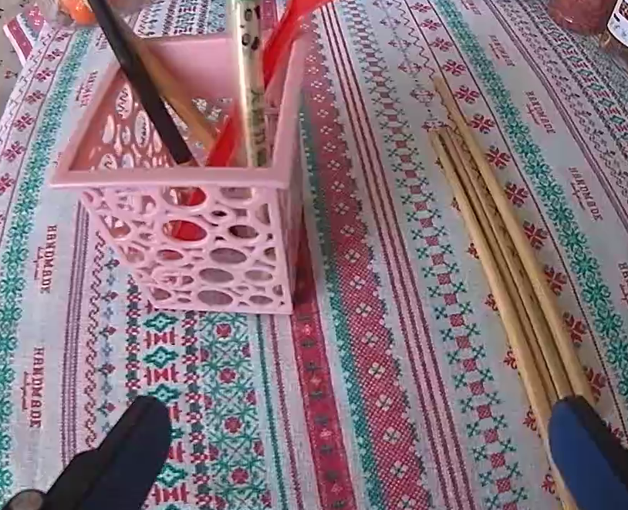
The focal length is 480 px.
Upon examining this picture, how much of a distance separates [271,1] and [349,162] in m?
0.19

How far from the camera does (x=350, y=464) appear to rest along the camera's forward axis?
0.18 metres

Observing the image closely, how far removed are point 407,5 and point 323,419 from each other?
1.077 feet

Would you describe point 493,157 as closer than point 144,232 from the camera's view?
No

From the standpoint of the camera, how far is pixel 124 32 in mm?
152

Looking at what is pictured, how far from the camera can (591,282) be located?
0.22 metres

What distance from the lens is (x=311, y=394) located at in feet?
0.63

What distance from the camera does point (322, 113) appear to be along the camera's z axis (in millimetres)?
281

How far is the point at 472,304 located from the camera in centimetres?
21.3

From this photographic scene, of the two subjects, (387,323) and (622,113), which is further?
(622,113)

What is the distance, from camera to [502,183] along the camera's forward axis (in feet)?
0.83

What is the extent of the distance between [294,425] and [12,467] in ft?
0.45

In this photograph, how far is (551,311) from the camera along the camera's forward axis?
0.661 ft

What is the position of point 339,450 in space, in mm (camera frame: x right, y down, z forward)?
(9, 79, 180)

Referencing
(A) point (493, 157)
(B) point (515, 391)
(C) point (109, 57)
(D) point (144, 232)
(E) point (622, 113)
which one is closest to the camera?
(D) point (144, 232)

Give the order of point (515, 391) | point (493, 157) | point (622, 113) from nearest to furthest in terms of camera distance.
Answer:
point (515, 391) < point (493, 157) < point (622, 113)

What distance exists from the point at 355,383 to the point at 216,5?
32.4 cm

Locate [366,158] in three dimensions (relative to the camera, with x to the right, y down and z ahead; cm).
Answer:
(2.9, -5.4, 26.1)

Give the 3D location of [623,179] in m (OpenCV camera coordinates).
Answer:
(0.196, -0.050, 0.254)

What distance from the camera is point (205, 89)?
0.601 ft

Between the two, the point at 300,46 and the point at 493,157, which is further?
the point at 493,157

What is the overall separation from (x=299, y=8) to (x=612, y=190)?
217 mm
